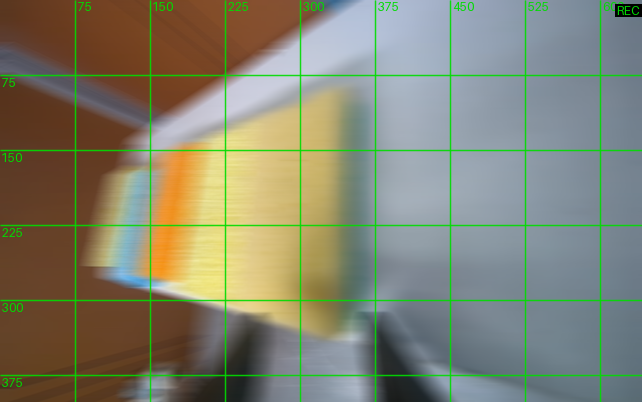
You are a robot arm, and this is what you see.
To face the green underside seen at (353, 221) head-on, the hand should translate 2.3 cm right and 2.1 cm up.
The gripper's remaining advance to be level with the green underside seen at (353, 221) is 4.0 cm.
